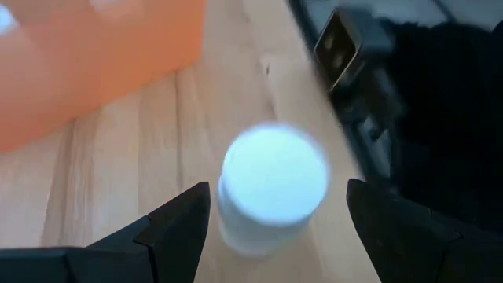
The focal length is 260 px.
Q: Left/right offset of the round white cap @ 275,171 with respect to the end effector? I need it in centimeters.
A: Left 0.3 centimetres
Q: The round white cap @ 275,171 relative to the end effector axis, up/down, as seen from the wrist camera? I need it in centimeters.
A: Up 1.8 centimetres
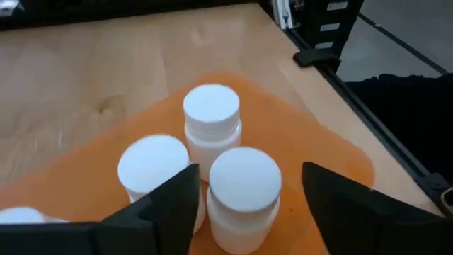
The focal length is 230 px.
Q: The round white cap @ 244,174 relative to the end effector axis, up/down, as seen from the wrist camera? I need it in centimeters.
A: Down 0.1 centimetres
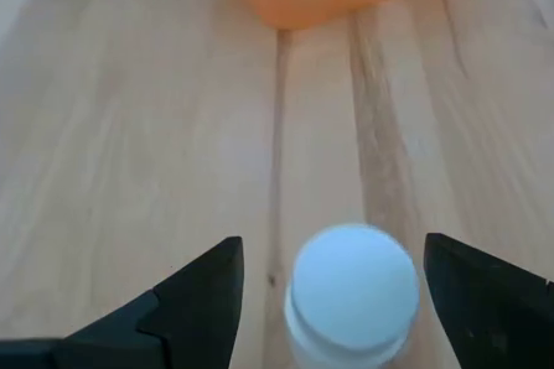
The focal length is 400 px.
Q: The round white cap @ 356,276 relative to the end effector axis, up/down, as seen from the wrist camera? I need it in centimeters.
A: Down 1.0 centimetres
